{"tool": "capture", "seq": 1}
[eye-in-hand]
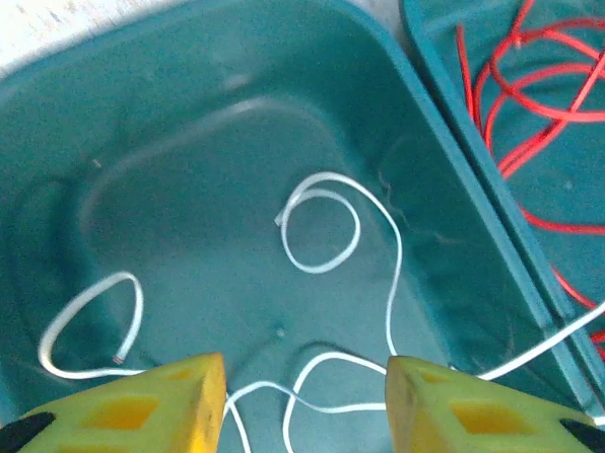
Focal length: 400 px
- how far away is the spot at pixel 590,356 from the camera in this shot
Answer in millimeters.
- Roughly 127 millimetres.
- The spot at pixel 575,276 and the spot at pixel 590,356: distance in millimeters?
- Roughly 85 millimetres in a straight line.
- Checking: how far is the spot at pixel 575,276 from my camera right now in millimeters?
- 197 millimetres or so.
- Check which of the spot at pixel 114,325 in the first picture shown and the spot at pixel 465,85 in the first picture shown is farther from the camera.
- My answer is the spot at pixel 465,85 in the first picture shown.
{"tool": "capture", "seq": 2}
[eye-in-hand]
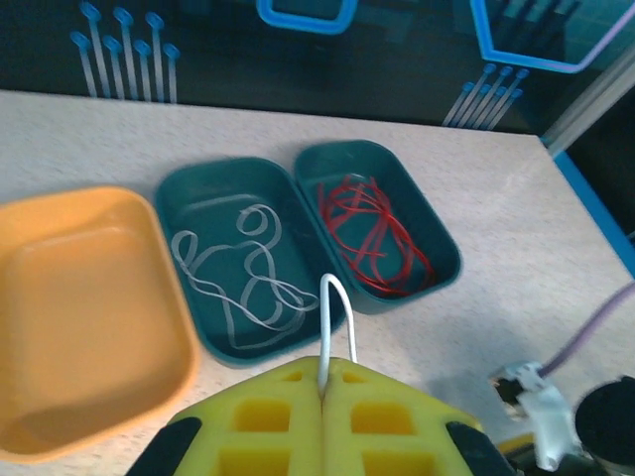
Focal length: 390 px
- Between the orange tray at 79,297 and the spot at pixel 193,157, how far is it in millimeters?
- roughly 242 millimetres
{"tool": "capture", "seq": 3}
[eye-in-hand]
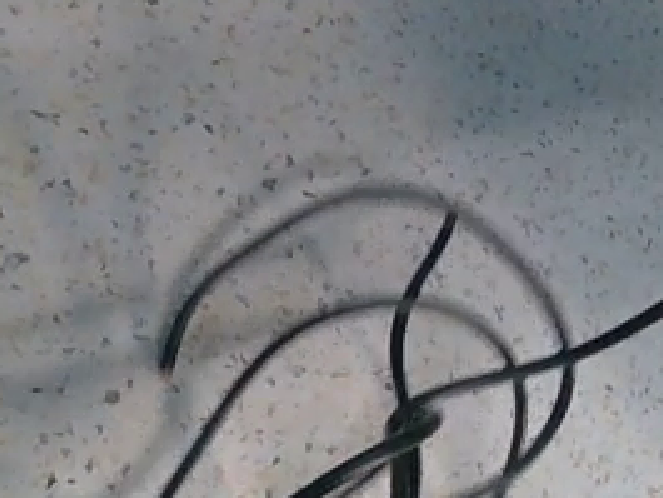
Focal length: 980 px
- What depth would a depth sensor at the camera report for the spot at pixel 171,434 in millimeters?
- Roughly 218 millimetres.
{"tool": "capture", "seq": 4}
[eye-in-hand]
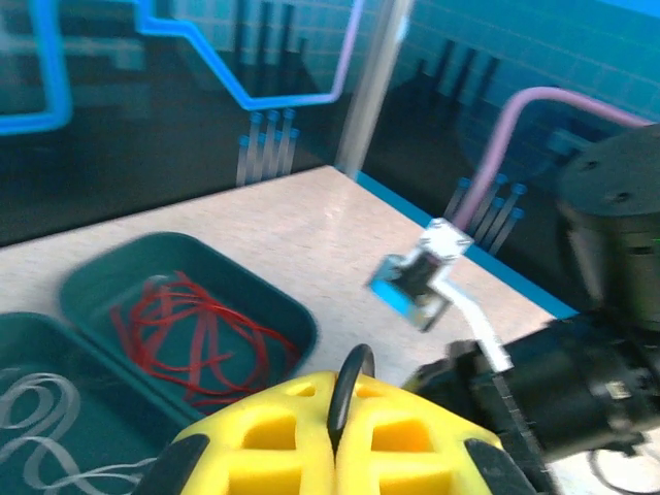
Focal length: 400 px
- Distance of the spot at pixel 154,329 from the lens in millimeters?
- Estimated at 432 millimetres.
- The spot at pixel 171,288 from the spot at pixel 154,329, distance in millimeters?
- That's roughly 66 millimetres.
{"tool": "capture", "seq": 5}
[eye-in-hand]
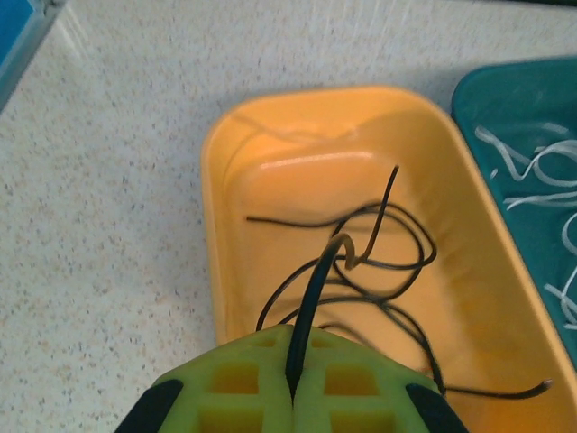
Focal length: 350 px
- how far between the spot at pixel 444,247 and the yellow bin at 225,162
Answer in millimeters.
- ~160 millimetres
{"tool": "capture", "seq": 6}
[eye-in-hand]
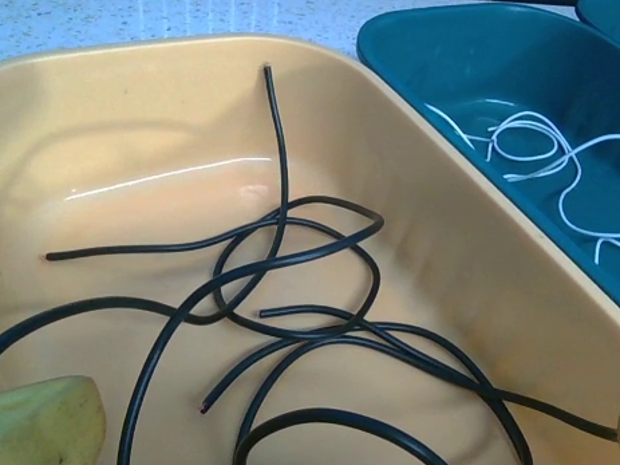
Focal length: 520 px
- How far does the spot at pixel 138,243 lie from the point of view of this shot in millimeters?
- About 216 millimetres from the camera.
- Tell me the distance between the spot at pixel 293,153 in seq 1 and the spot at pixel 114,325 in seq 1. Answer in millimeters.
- About 114 millimetres apart.
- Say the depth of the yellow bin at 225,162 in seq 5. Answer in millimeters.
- Estimated at 232 millimetres.
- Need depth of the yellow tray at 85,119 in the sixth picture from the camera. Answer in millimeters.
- Close to 208 millimetres.
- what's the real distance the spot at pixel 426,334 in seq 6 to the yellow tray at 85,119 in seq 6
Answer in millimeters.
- Straight line: 156 millimetres.
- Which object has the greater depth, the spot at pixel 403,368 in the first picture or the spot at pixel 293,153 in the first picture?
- The spot at pixel 293,153 in the first picture, it's more distant.
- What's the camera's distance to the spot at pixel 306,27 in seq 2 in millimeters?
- Its depth is about 542 millimetres.
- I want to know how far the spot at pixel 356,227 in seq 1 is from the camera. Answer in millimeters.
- Approximately 190 millimetres.
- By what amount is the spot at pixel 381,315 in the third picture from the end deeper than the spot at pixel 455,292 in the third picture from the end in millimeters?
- by 356 millimetres
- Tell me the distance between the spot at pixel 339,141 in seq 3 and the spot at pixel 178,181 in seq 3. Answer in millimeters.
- About 52 millimetres apart.
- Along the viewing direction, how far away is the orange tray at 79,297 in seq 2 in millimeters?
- Looks like 398 millimetres.
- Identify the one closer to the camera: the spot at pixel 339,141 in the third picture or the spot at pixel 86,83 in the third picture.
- The spot at pixel 86,83 in the third picture.
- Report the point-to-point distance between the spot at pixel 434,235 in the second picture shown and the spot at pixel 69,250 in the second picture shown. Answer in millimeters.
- Roughly 439 millimetres in a straight line.
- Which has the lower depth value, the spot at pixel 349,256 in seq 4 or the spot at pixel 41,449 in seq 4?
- The closer one is the spot at pixel 41,449 in seq 4.
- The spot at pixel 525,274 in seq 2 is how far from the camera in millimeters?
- Maybe 587 millimetres.
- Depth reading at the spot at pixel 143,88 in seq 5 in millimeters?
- 313 millimetres or so.
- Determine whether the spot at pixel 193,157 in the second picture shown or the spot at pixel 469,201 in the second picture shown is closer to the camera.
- The spot at pixel 193,157 in the second picture shown is nearer.
